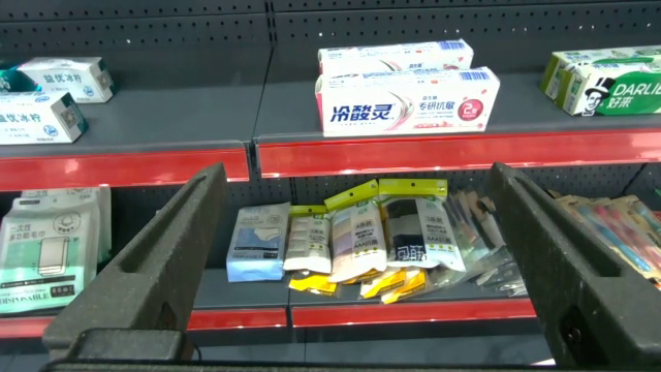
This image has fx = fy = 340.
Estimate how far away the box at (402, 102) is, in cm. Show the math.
Physical span ~ 18.2 cm
Opposite edges: (318, 105), (495, 99)
Span in the image = sqrt((495 - 318)**2 + (105 - 99)**2) = 177 px
Distance from the camera = focal length * physical span / span in the image = 340 * 18.2 / 177 = 35.0 cm
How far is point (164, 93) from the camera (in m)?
0.48
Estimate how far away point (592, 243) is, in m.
0.09
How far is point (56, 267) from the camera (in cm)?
69.2
